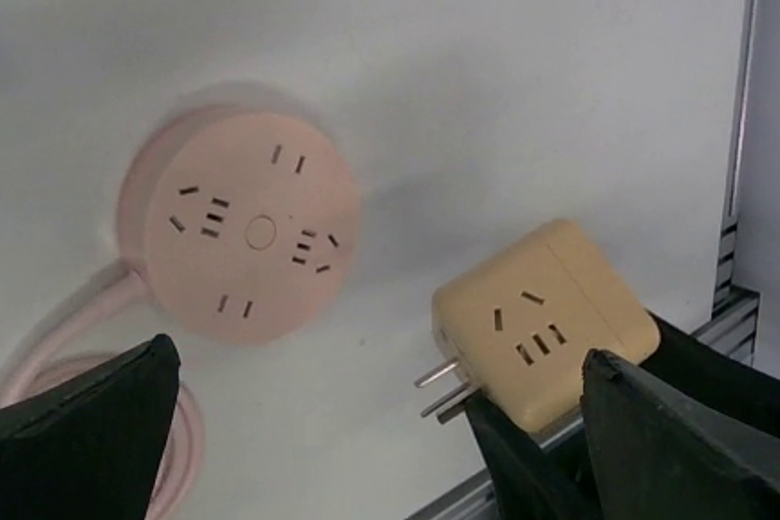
the tan cube adapter seen at [519, 325] or the pink round socket seen at [237, 199] closer to end-of-arm tool = The tan cube adapter
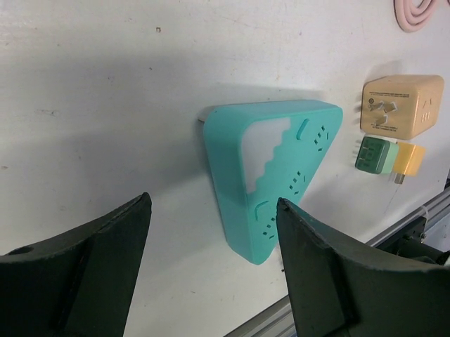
the beige cube plug seen at [401, 103] or the teal power strip seen at [268, 147] closer to end-of-arm tool = The teal power strip
